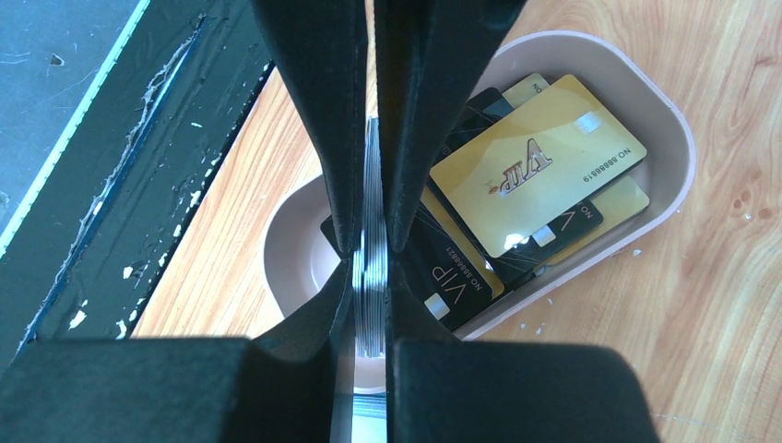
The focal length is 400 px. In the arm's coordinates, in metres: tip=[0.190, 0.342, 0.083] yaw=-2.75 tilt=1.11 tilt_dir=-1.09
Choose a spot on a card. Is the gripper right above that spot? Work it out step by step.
Card: at (552, 152)
Where the gripper would land: (371, 271)
Error right in the image ~ 0.078 m
Error up in the image ~ 0.060 m
Image right, in the arm's axes = (cos(yaw), sin(yaw)) = (cos(-2.75), sin(-2.75)) = (-0.924, -0.382)
Image up, in the arm's axes = (-sin(yaw), cos(yaw)) = (0.382, -0.924)
Move = error right * image right + error up * image up = 0.078 * (-0.924, -0.382) + 0.060 * (0.382, -0.924) = (-0.049, -0.085) m
New position = tip + move = (0.190, 0.342) + (-0.049, -0.085) = (0.141, 0.257) m
Length of the move = sqrt((-0.049)**2 + (-0.085)**2) = 0.098 m
Lined up (within 0.02 m)? 0.098 >= 0.02, so no
